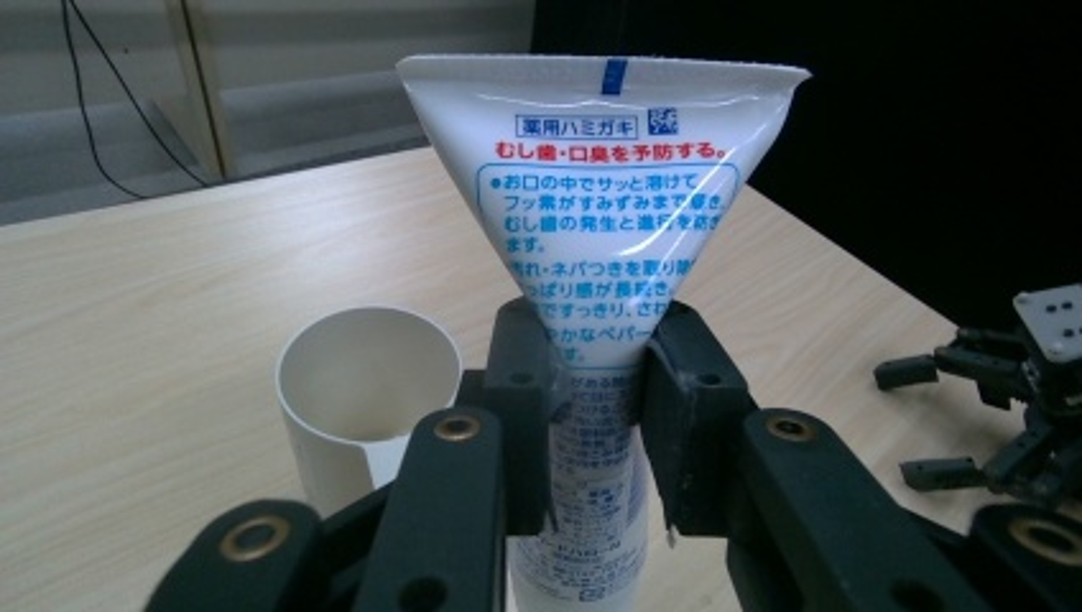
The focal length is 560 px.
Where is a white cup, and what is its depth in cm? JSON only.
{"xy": [371, 363], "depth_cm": 27.4}
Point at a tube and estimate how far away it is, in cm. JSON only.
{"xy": [603, 149], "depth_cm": 8.6}
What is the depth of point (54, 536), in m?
0.250
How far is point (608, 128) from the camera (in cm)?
8.6
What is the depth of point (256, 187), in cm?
45.2
